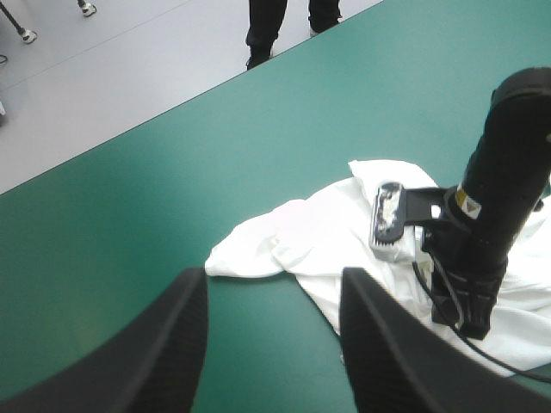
How far would my fingertips travel in a straight line to get to the T-shirt at (302,237)? Use mm. Leave out the unit.
=> 422
